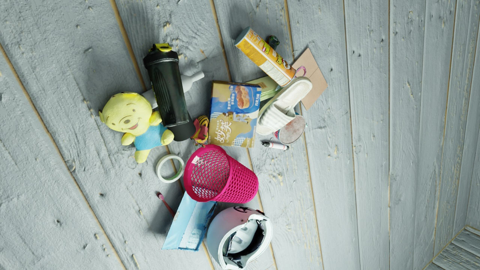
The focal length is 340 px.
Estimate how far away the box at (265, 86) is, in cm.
121.5
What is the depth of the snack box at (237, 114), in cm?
112.0
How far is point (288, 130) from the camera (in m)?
1.305
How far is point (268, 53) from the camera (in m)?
1.083
